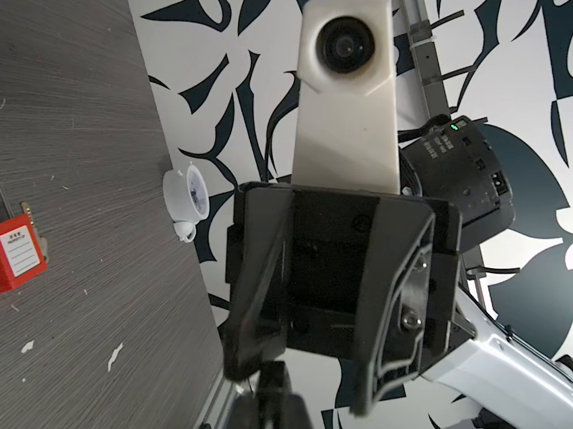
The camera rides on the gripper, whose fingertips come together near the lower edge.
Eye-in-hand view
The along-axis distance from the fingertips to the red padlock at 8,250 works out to 18.0 centimeters.
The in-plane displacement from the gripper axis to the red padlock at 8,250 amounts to 18.3 centimeters left and 7.4 centimeters down.
